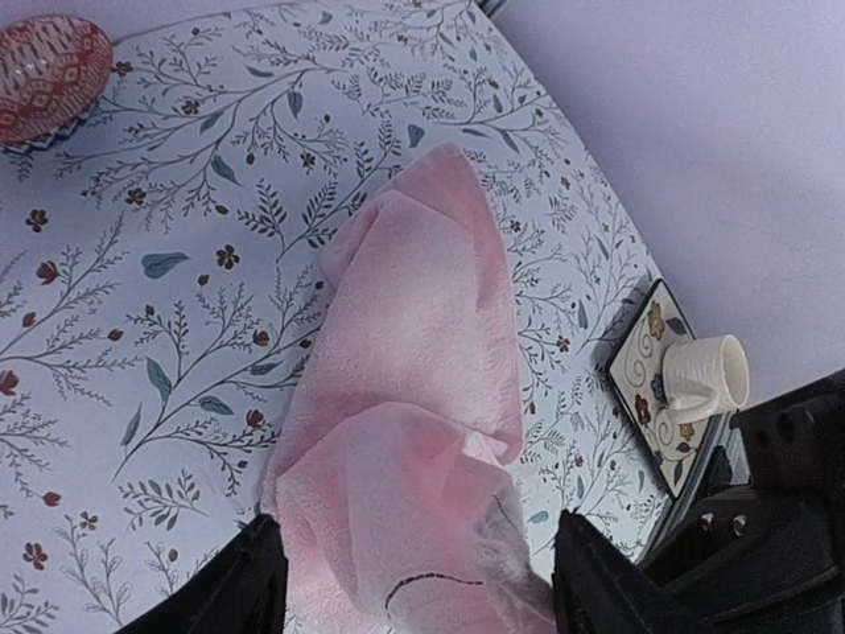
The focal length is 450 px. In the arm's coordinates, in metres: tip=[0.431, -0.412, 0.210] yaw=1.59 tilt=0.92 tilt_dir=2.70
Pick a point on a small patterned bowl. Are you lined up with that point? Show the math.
Small patterned bowl: at (50, 105)
Where the gripper would land if lowered vertically: (258, 488)
Offset right in the image ≈ -0.203 m
Offset up in the image ≈ 0.238 m
Image right, in the arm's axes = (cos(yaw), sin(yaw)) = (cos(1.59), sin(1.59)) = (-0.019, 1.000)
Image up, in the arm's axes = (-sin(yaw), cos(yaw)) = (-1.000, -0.019)
Move = offset right * image right + offset up * image up = -0.203 * (-0.019, 1.000) + 0.238 * (-1.000, -0.019) = (-0.234, -0.208) m
New position = tip + move = (0.431, -0.412) + (-0.234, -0.208) = (0.197, -0.620) m
Length of the move = sqrt((-0.234)^2 + (-0.208)^2) = 0.313 m
Lined up (within 0.02 m)? 0.313 >= 0.02, so no
